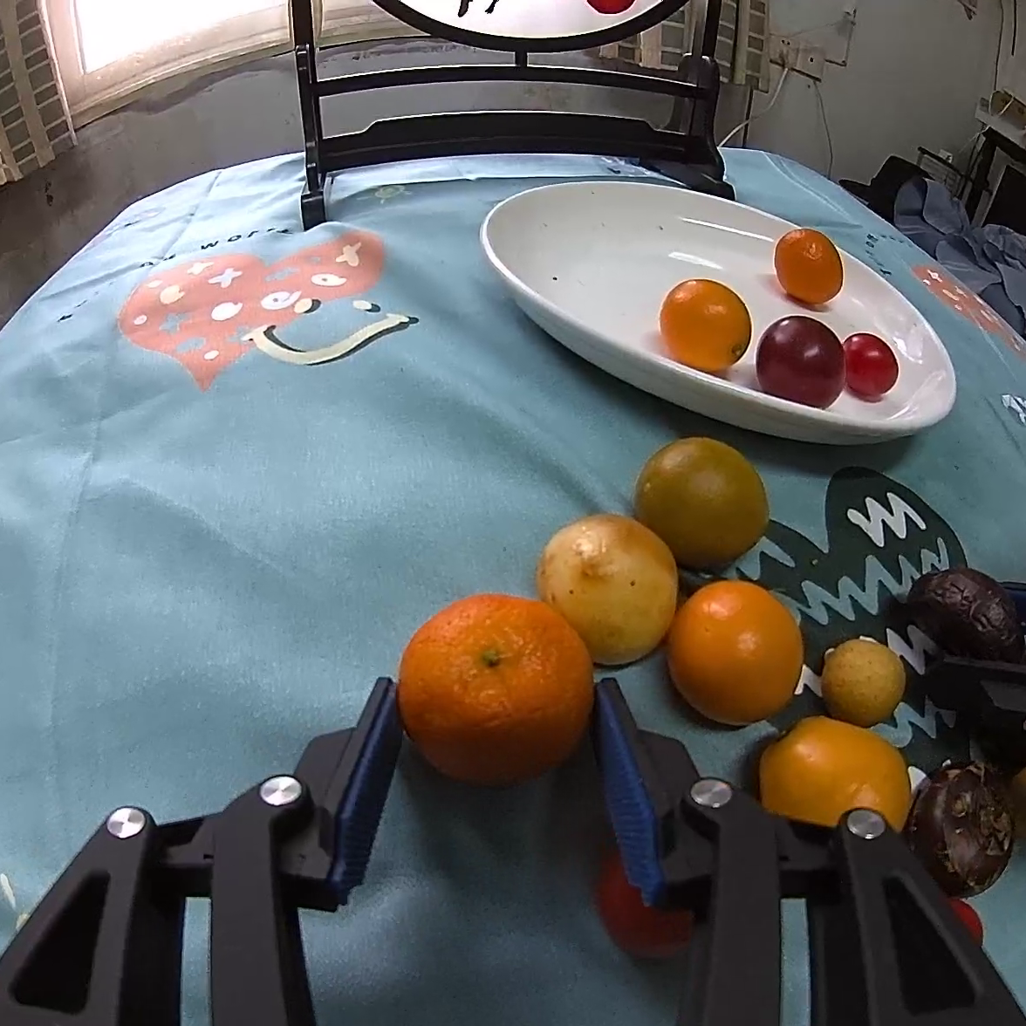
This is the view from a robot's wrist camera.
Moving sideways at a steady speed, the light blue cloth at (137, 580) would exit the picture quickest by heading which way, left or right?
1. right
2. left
2.

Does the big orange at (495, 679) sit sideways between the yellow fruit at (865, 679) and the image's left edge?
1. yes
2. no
1.

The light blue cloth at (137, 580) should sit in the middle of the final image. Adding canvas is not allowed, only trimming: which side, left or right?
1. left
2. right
2.

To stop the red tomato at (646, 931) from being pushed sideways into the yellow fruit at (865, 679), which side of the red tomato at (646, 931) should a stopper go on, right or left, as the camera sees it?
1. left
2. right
2.

